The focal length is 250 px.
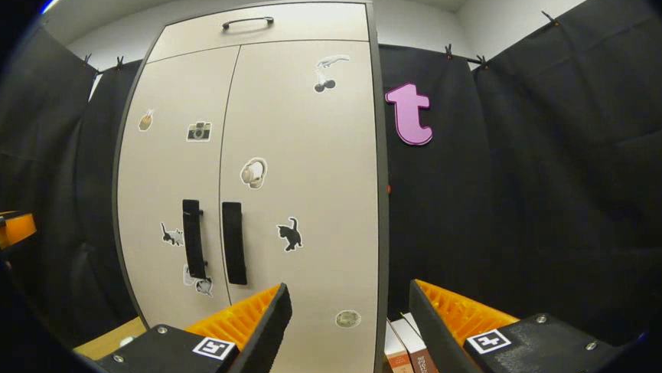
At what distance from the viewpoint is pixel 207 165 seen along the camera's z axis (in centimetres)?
37.8

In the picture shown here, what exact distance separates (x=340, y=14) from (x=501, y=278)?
1.215m

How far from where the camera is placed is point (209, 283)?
1.205 ft

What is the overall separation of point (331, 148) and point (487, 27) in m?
2.002

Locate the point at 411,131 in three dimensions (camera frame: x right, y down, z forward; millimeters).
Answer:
(328, -253, 941)

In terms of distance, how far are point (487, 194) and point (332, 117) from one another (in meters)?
0.890

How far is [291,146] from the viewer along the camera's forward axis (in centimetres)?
38.1

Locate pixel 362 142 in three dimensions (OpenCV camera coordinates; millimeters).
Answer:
(49, -78, 380)

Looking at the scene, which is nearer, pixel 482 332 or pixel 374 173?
pixel 482 332

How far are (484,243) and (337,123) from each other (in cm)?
93.9

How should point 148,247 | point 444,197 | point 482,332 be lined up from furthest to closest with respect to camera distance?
1. point 444,197
2. point 148,247
3. point 482,332

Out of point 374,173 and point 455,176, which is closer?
point 374,173

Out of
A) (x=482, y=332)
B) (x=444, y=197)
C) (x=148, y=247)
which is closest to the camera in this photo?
(x=482, y=332)

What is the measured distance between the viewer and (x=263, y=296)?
0.434ft

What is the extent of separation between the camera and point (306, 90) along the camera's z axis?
0.388 m

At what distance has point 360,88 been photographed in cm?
38.7

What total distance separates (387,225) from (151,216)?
424 millimetres

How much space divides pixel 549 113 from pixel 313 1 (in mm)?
906

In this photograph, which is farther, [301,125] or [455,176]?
[455,176]

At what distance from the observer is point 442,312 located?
0.102 m

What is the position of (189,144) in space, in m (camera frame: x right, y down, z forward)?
(-0.252, -0.080, 0.378)

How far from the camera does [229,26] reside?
40.1cm

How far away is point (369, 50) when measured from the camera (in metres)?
0.394
